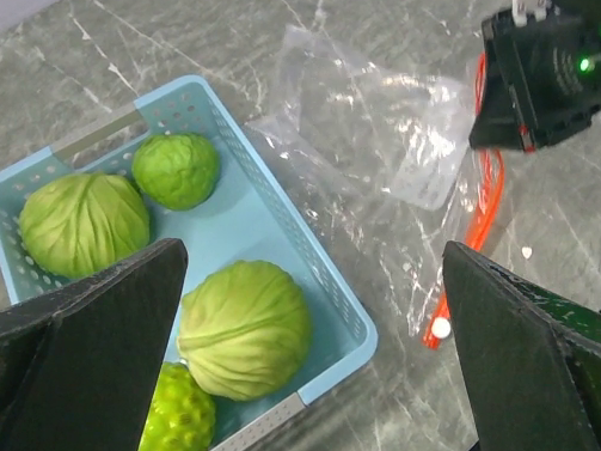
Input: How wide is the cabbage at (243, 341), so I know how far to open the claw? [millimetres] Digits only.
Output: 91
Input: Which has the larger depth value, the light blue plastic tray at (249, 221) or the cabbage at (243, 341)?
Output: light blue plastic tray
